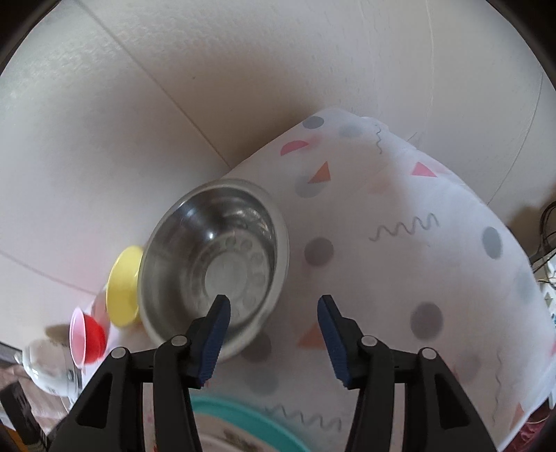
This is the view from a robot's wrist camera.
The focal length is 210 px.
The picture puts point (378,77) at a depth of 29.8 cm.
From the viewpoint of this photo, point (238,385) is 17.8 cm away.
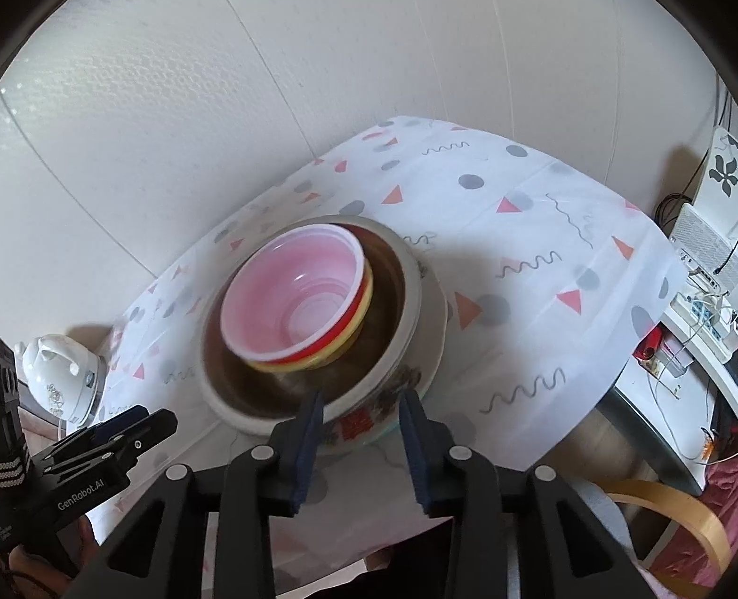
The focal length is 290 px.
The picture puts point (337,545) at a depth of 14.3 cm.
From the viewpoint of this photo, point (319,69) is 37.7 cm away.
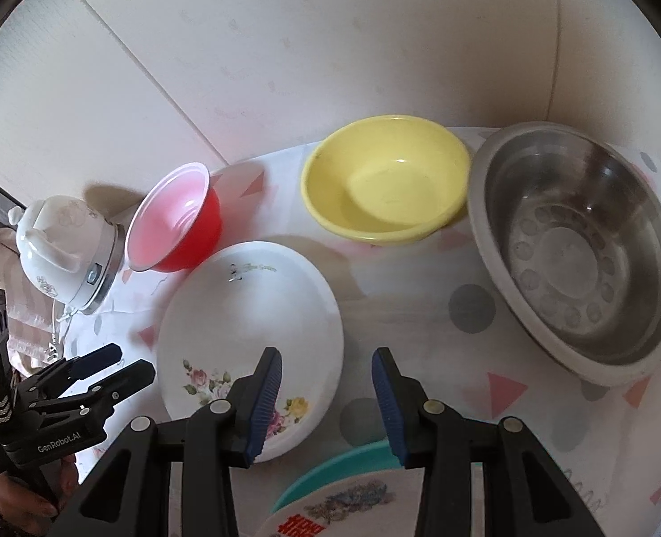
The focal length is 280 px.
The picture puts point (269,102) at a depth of 25.7 cm.
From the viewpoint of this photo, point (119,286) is 29.1 cm away.
